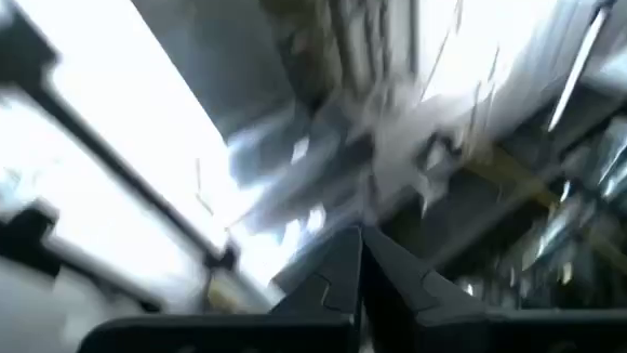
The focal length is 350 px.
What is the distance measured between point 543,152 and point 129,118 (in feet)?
9.247

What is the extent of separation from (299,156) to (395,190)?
88.8cm

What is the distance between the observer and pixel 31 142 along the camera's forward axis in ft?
2.994

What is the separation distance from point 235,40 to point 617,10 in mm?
2127

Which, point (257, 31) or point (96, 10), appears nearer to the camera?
point (96, 10)

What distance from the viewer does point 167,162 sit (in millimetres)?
1231

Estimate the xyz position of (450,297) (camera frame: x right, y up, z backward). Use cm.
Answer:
(2.5, -2.2, -6.2)

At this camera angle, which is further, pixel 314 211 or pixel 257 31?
pixel 314 211

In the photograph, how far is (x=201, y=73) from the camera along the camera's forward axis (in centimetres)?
129.1

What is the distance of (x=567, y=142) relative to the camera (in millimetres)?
2610

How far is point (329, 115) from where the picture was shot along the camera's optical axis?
1.693 meters

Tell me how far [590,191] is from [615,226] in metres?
0.334

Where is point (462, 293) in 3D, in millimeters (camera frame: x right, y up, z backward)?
(28, -22, -63)

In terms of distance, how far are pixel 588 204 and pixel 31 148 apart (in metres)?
3.322

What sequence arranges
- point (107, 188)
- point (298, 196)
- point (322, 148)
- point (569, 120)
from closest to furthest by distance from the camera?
point (107, 188)
point (322, 148)
point (298, 196)
point (569, 120)

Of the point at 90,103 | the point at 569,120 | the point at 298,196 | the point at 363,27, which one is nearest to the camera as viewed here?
the point at 90,103

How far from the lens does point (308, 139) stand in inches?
68.91

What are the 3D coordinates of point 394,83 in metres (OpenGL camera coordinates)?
(0.395, 0.452, -1.703)

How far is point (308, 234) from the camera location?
2.282 meters

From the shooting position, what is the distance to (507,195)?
267.8 cm

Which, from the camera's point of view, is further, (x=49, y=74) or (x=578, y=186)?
(x=578, y=186)

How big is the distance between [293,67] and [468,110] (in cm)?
125.8

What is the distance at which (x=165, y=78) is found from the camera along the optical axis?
1110mm
